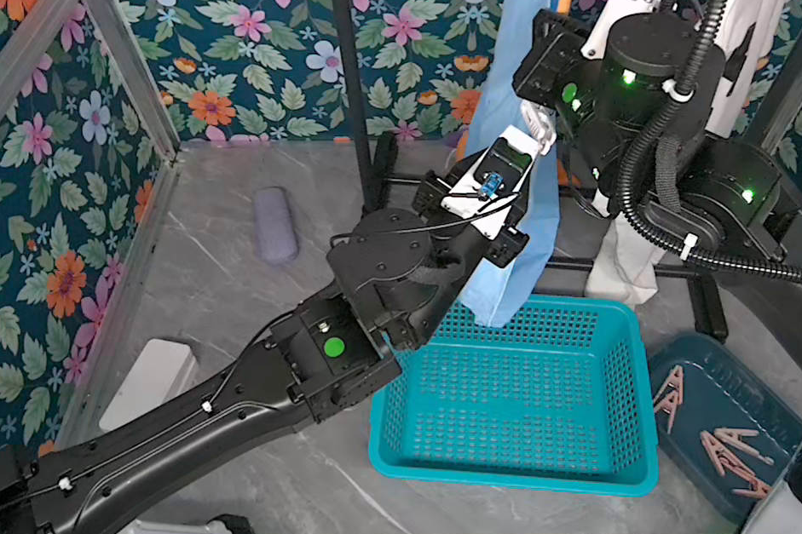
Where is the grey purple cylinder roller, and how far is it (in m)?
(270, 203), 1.106 m
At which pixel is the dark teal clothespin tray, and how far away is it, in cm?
(716, 410), 89.0 cm
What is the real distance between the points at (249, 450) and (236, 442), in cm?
2.2
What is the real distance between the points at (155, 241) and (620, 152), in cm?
93.4
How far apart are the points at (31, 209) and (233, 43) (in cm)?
41.2
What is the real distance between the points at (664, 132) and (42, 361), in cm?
90.6
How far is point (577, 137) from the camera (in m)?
0.441
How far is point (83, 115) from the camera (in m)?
0.991
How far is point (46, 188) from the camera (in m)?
0.907
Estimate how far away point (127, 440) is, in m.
0.424
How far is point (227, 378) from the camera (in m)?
0.444
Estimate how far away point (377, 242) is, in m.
0.428
